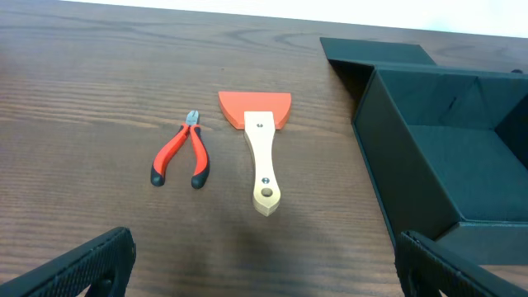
[INFO] lateral move to align with the pliers: left 0.09 metres
[INFO] the pliers forward separation from the gripper tips along the approach axis: 0.21 metres
